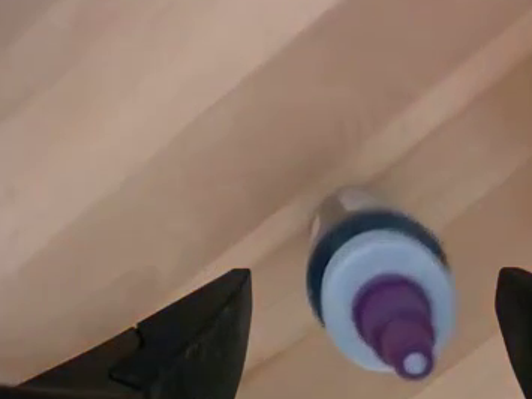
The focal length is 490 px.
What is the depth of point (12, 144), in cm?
18.4
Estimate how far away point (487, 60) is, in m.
0.18
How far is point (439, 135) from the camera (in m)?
0.19
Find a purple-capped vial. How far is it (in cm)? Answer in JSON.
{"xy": [379, 275], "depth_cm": 10.5}
